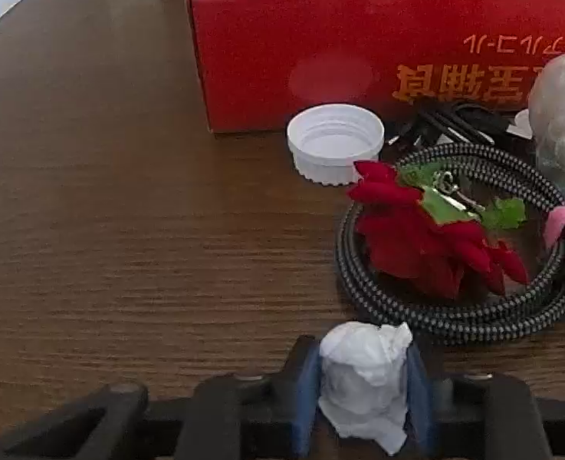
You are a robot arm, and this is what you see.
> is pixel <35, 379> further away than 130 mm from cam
Yes
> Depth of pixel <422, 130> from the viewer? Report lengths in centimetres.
Roughly 23.4 cm.
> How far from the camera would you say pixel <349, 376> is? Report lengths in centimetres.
13.0 cm, roughly.
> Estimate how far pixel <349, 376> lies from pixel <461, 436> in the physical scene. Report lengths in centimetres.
4.2 cm
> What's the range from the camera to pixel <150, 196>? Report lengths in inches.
I'd say 9.7 in.
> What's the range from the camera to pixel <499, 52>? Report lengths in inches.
Estimated at 9.2 in.
